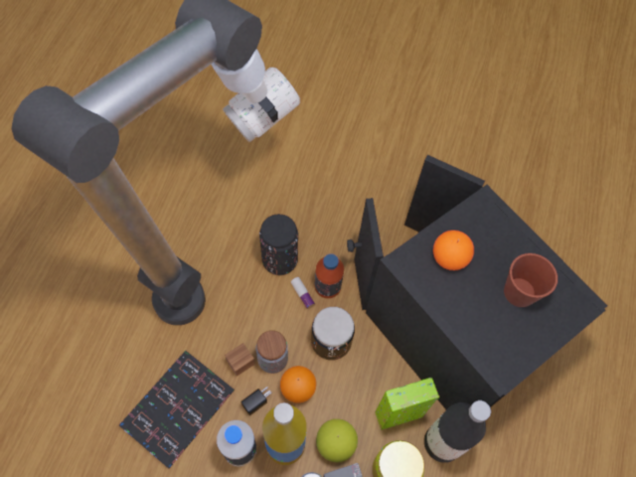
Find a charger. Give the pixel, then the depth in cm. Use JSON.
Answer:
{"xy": [254, 400], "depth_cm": 132.4}

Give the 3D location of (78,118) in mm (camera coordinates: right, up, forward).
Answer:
(-276, 138, 776)

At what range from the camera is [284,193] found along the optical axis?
1.57m

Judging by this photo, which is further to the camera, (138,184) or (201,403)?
(138,184)

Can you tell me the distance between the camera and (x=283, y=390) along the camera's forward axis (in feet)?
4.32

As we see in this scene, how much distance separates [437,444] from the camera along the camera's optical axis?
122.8cm

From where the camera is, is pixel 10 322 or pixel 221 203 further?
pixel 221 203

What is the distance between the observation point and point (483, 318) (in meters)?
1.15

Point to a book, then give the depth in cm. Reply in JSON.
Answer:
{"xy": [176, 408], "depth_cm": 133.4}

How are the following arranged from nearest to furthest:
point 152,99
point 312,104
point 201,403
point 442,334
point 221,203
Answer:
point 152,99 → point 442,334 → point 201,403 → point 221,203 → point 312,104

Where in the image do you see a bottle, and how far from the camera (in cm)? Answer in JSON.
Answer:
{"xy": [284, 433], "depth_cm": 110.6}

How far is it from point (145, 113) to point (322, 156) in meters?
0.45

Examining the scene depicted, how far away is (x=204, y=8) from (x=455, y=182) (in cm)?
60.6

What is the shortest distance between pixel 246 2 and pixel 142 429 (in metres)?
1.14

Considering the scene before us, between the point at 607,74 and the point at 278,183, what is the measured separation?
91.5 cm

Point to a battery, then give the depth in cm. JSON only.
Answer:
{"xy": [302, 293], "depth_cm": 143.9}

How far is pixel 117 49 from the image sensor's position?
1741 millimetres

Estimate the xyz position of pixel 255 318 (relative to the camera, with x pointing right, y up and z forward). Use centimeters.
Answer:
(-13.2, -17.0, 143.2)

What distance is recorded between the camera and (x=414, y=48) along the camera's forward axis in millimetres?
1774

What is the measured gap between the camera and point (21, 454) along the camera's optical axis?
4.253ft

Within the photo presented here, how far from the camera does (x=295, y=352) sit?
1.40m
